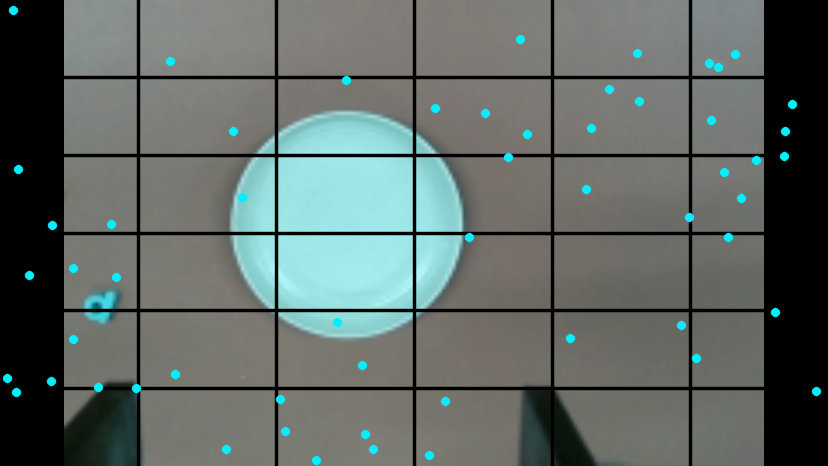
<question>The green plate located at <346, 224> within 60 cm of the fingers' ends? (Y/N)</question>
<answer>Y</answer>
